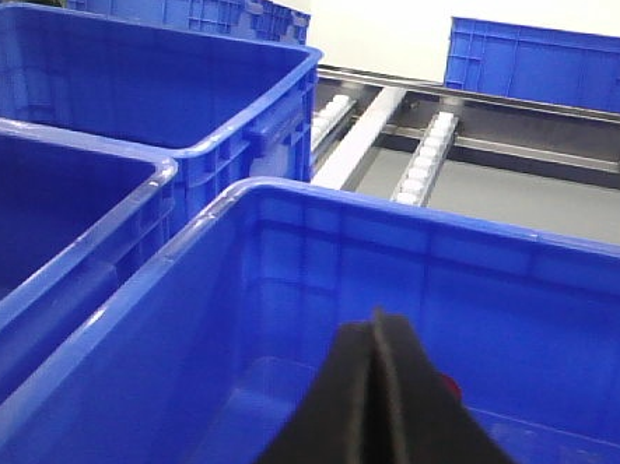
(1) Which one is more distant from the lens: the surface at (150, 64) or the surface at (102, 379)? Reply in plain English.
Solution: Between the surface at (150, 64) and the surface at (102, 379), the greater distance from the camera belongs to the surface at (150, 64).
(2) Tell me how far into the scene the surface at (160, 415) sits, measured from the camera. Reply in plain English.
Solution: The range from the camera to the surface at (160, 415) is 43 cm.
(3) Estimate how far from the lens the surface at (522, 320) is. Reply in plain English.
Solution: Relative to the camera, the surface at (522, 320) sits at a depth of 48 cm.
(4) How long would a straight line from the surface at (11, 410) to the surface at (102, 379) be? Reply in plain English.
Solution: The surface at (11, 410) and the surface at (102, 379) sit about 6 cm from each other.
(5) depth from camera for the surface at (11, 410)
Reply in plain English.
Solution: The distance between the lens and the surface at (11, 410) is 31 cm.
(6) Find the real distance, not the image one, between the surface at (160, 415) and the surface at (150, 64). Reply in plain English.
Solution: A string stretched from the surface at (160, 415) to the surface at (150, 64) would measure 55 cm.
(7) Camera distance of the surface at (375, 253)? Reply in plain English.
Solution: In camera coordinates, the surface at (375, 253) has a depth of 49 cm.
